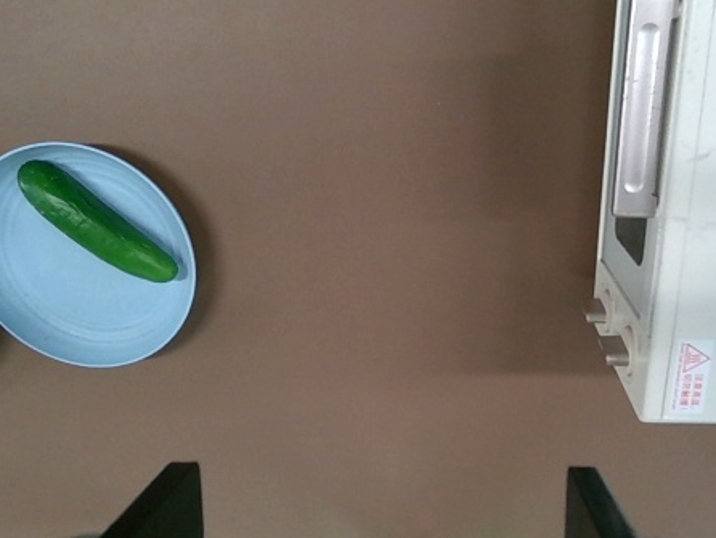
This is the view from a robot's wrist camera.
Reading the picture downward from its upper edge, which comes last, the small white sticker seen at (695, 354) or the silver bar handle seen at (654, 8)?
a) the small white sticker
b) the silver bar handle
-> a
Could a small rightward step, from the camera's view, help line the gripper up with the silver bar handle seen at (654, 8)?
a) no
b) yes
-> b
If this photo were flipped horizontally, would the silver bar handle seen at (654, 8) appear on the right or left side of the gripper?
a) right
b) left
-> b
